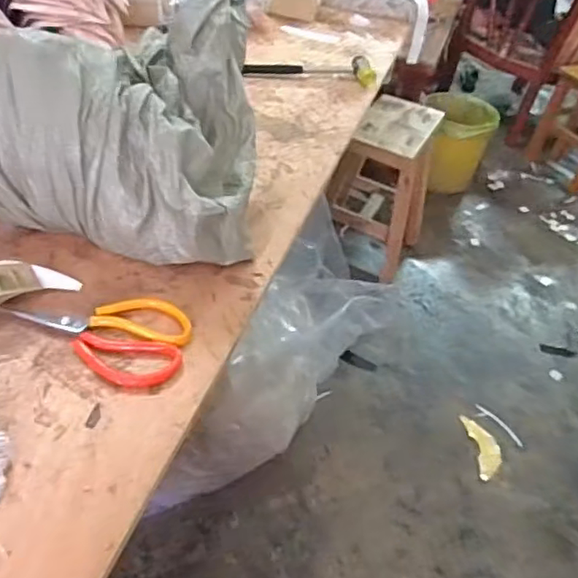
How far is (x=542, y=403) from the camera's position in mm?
1549

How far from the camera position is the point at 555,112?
236.5 centimetres

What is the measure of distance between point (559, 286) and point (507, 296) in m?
0.21

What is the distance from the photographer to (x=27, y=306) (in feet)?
1.93

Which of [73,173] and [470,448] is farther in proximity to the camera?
[470,448]

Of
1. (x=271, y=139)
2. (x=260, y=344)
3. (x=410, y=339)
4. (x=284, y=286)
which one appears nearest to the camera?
(x=271, y=139)

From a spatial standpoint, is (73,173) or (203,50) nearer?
(73,173)

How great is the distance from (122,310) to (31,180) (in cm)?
16.8

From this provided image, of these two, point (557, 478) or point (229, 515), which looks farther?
point (557, 478)

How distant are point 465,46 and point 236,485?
213.2 centimetres

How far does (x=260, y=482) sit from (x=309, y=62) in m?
0.89

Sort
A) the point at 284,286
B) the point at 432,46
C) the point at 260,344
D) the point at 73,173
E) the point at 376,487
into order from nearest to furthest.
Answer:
the point at 73,173 → the point at 260,344 → the point at 284,286 → the point at 376,487 → the point at 432,46

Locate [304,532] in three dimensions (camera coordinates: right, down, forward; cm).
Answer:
(2.9, 48.4, 120.5)

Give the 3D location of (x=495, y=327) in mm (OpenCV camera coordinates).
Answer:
(585, 105, 1721)

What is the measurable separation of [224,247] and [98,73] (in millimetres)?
231

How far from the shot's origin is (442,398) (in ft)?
4.92

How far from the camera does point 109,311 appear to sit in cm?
58.8

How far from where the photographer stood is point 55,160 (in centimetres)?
57.5

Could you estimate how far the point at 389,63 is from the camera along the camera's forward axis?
49.63 inches

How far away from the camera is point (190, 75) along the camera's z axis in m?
0.72

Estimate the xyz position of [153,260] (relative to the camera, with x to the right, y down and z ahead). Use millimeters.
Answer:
(-152, -32, 643)

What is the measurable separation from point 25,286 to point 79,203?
0.348 ft

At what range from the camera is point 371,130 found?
1.56 meters
